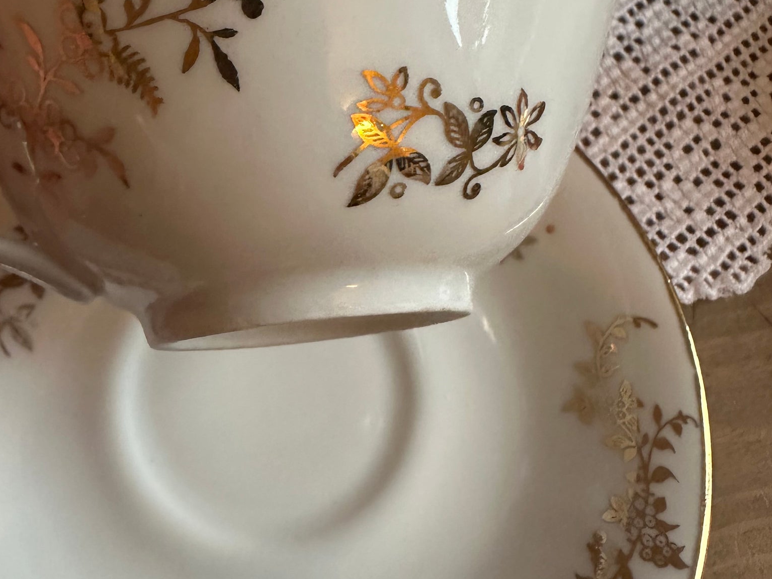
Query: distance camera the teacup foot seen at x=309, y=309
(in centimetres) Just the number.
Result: 17.1
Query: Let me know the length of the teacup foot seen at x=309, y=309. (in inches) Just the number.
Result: 1.9
